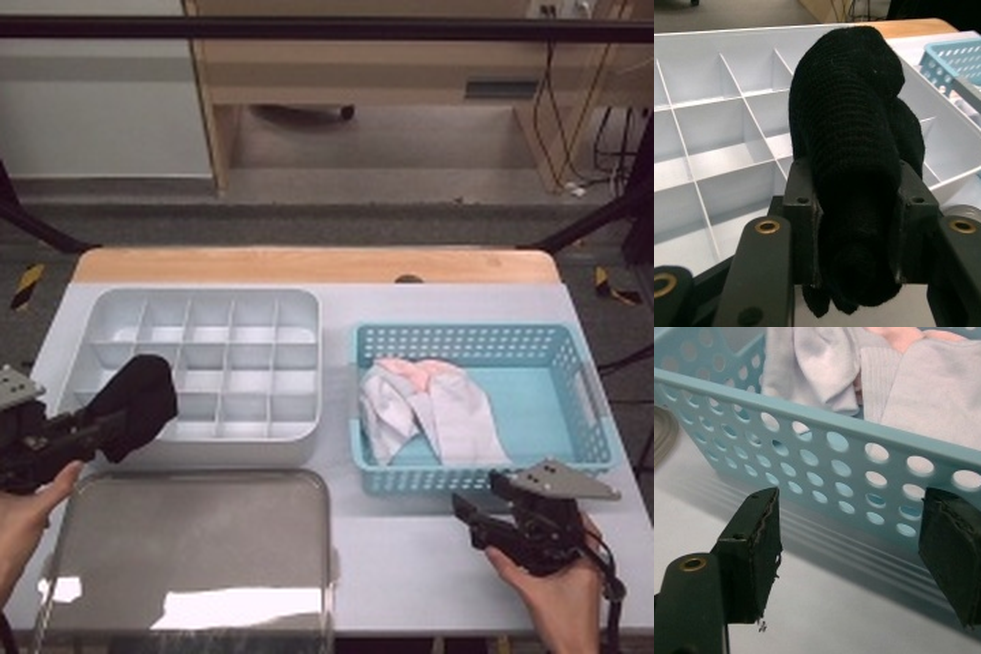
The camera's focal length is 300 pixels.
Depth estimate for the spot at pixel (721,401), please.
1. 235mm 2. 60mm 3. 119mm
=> 3. 119mm
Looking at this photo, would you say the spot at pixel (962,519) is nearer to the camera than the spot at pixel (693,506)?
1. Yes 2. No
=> 1. Yes
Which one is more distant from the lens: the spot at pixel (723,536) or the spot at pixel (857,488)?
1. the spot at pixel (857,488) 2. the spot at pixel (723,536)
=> 1. the spot at pixel (857,488)
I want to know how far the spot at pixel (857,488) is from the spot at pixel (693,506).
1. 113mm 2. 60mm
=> 1. 113mm
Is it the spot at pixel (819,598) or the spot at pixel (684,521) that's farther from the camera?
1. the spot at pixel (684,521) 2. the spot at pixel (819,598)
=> 1. the spot at pixel (684,521)
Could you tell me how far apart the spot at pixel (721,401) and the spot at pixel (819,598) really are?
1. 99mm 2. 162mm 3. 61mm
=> 1. 99mm
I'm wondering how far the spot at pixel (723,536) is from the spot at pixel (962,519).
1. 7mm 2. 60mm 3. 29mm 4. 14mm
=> 2. 60mm
